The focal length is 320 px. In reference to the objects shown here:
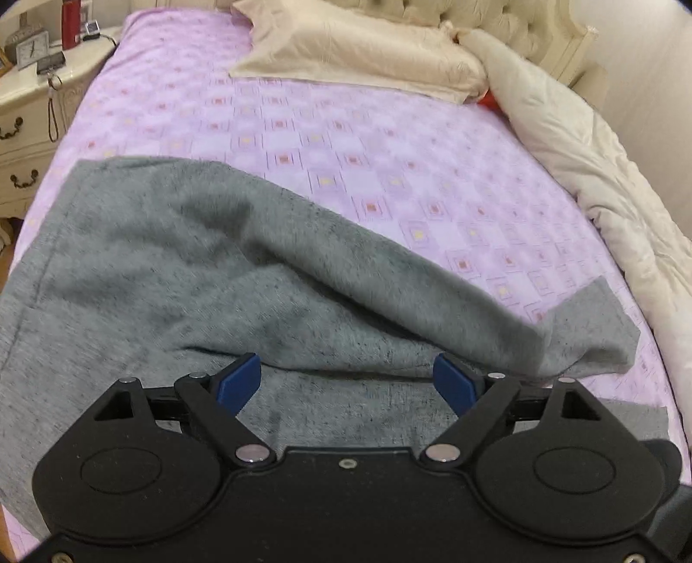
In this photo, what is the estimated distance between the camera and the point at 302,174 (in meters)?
0.338

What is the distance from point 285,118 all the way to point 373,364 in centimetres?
35.5

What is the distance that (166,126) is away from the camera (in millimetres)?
327

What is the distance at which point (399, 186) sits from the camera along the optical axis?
37.8cm

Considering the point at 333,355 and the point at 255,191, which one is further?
the point at 255,191

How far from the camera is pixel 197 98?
0.377 m

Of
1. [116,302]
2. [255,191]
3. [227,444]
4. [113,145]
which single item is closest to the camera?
[227,444]

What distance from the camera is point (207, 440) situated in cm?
6.7

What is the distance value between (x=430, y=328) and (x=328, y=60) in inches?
22.45

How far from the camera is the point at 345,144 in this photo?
396mm

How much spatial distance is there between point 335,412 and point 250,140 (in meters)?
0.316

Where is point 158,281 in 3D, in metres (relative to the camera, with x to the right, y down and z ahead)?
(-0.132, 0.000, 0.195)

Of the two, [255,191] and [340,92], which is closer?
[255,191]

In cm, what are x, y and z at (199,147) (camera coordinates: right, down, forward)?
(-17.3, -15.4, 31.8)

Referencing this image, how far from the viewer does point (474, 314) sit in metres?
0.221

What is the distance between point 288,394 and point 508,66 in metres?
0.921

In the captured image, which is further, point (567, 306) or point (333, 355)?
point (567, 306)

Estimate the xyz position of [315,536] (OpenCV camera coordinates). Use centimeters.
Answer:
(-0.5, 4.0, 3.9)

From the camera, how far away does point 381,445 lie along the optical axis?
191 millimetres

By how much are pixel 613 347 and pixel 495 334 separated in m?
0.270

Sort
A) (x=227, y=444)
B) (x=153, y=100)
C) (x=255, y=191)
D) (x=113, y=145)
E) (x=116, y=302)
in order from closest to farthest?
(x=227, y=444)
(x=116, y=302)
(x=255, y=191)
(x=113, y=145)
(x=153, y=100)

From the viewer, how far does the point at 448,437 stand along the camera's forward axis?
64 mm
